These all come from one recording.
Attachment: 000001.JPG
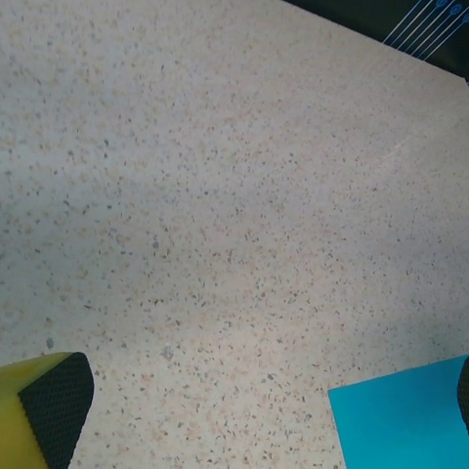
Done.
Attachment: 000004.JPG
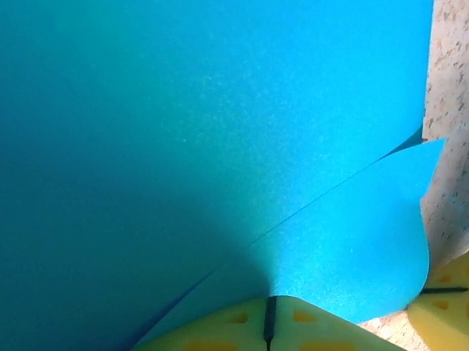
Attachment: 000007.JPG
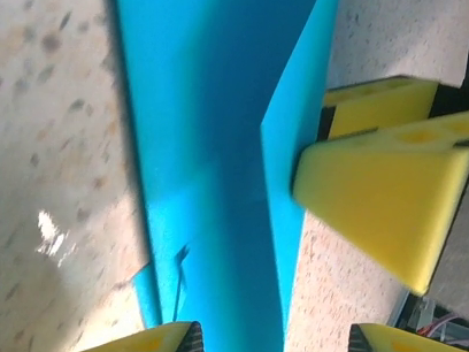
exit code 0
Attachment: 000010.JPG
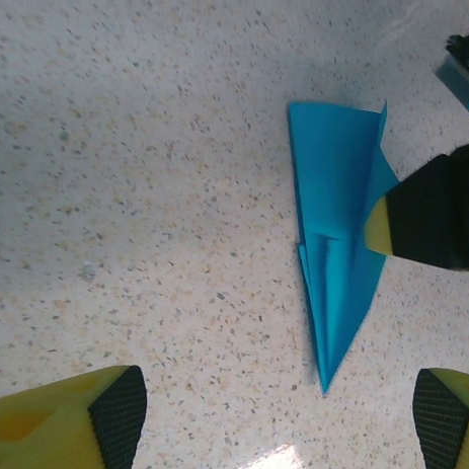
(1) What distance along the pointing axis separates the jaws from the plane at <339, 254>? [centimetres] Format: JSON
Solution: {"value_cm": 17.5}
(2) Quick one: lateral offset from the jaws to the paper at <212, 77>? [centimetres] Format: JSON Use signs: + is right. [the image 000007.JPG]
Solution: {"right_cm": -1.6}
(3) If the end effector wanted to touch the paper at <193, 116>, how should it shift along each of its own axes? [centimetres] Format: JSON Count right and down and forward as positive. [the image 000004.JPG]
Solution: {"right_cm": -1.2, "down_cm": -5.3, "forward_cm": -0.9}
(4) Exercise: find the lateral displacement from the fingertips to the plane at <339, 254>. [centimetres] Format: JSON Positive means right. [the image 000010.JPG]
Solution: {"right_cm": 4.2}
